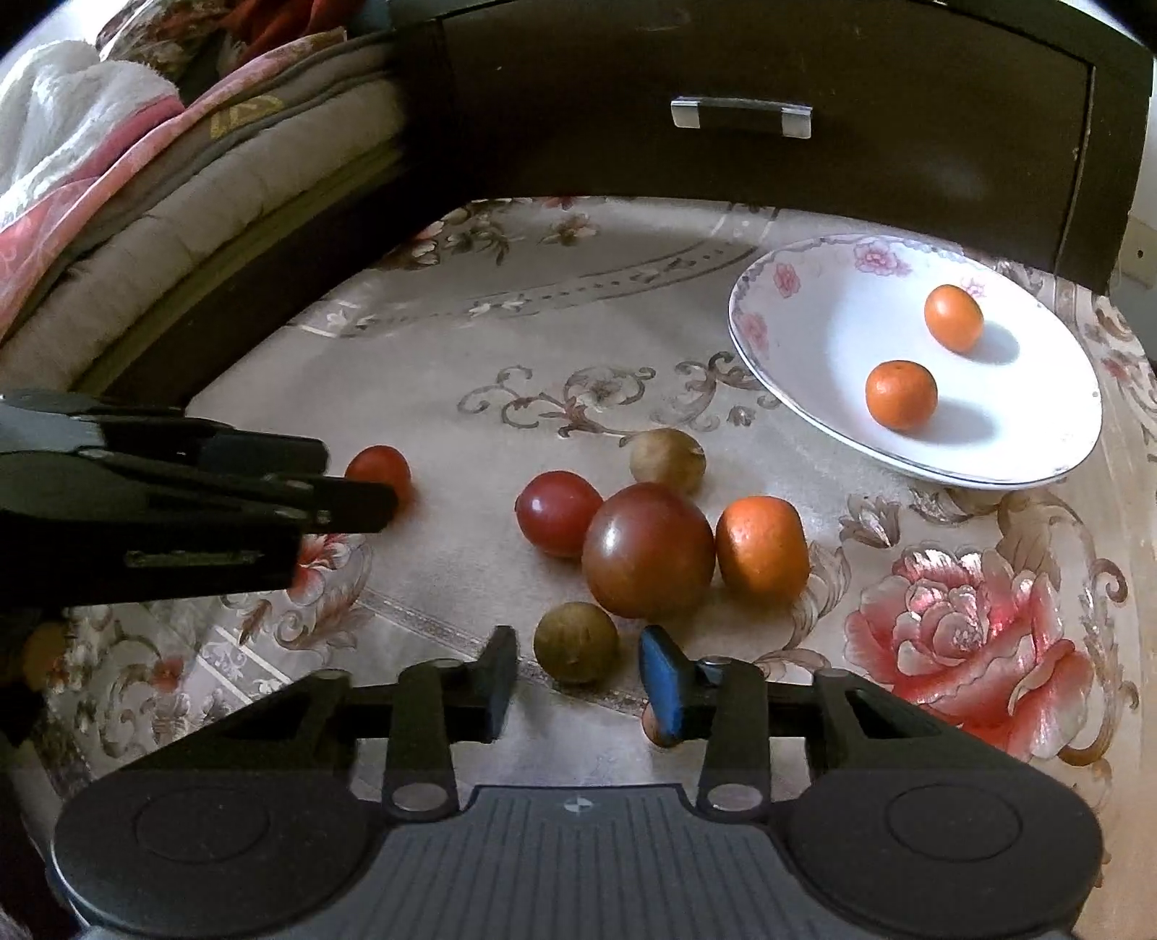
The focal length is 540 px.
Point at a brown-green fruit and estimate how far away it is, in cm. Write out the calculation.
Position in the image: (575, 642)
Opposite edges: (533, 644), (620, 644)
Apparent span = 620 − 533 = 87 px
Physical span ≈ 2.6 cm
Depth = focal length × physical span ÷ apparent span = 540 × 2.6 ÷ 87 = 16.1 cm
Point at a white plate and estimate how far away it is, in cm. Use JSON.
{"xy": [816, 339], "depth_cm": 23.5}
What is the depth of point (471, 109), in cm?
33.8
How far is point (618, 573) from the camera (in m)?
0.155
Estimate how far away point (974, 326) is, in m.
0.195
